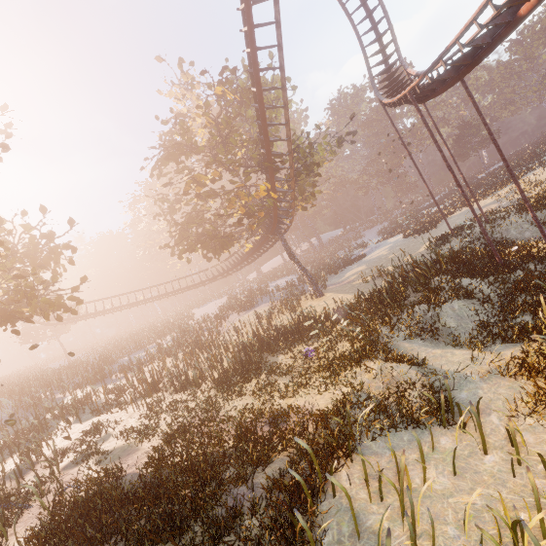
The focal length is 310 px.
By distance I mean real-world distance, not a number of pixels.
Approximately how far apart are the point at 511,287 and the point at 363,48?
20238 mm

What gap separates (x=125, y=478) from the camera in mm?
9515

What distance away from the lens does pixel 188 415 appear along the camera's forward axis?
40.0 feet

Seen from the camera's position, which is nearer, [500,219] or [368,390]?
[368,390]

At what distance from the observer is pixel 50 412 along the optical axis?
17.6 m

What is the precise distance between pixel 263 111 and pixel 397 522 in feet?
60.9

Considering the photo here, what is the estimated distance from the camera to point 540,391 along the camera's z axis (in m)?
7.56

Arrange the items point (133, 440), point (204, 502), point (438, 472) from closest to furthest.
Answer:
point (438, 472), point (204, 502), point (133, 440)

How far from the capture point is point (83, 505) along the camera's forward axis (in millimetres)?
8582

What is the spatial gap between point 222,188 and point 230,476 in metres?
19.7

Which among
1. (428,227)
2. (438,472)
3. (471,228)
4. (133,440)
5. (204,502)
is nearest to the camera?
(438,472)

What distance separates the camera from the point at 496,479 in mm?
5941

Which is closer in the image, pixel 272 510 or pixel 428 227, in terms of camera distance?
pixel 272 510

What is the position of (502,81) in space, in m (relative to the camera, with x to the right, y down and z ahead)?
(42.29, -35.20, 59.57)

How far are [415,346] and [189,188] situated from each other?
634 inches

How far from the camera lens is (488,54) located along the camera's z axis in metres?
11.7

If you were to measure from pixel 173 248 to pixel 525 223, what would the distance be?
81.0 ft

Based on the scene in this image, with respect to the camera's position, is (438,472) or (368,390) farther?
(368,390)

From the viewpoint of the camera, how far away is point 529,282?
12989mm

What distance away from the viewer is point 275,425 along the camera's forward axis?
975cm

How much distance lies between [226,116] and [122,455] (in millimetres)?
21373

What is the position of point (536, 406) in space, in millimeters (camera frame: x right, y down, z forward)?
(6074, 3088, 7151)

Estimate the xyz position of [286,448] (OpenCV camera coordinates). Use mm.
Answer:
(359, 4716, 8179)
